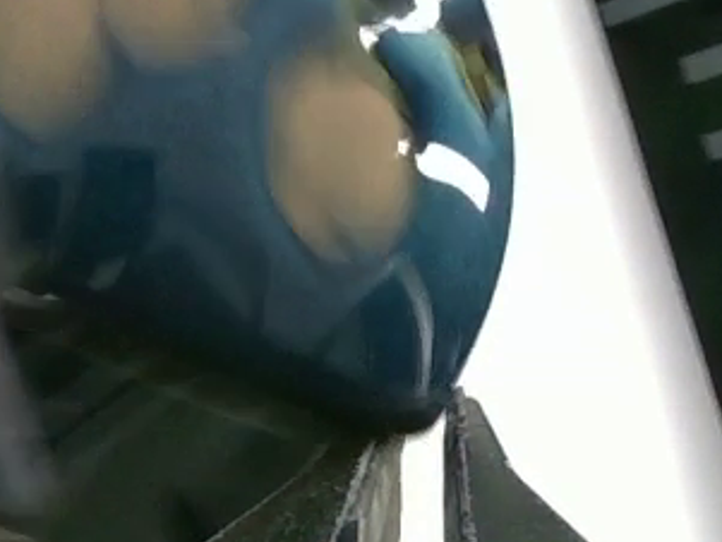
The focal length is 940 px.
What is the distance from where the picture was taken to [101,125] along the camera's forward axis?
11.3 cm

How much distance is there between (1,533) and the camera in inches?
6.77

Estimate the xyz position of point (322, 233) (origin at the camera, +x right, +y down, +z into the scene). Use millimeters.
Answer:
(-5, -5, 120)

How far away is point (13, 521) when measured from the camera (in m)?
0.171

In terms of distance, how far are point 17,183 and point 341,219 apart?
0.126 feet

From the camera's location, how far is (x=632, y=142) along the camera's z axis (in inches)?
68.23

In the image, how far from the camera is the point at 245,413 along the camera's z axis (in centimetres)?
16.4

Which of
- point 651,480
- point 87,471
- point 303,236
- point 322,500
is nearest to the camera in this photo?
point 322,500

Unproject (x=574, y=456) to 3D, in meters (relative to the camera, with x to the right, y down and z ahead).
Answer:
(0.341, 0.297, 1.465)

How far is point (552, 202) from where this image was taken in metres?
1.522

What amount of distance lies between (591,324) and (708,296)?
367mm

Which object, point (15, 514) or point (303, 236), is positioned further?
point (15, 514)

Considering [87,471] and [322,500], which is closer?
[322,500]

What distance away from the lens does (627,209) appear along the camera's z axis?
1681 mm

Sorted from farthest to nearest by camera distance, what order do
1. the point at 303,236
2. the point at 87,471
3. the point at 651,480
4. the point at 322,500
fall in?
the point at 651,480, the point at 87,471, the point at 303,236, the point at 322,500

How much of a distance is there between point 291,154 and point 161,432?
7.1cm

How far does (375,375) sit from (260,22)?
4.7cm

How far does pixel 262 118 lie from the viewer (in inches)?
4.61

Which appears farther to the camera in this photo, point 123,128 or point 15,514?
point 15,514

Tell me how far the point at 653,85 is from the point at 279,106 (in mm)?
1726

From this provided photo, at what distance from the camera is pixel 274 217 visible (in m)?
0.117

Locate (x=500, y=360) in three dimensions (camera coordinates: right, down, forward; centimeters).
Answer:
(20.7, 13.3, 137.5)
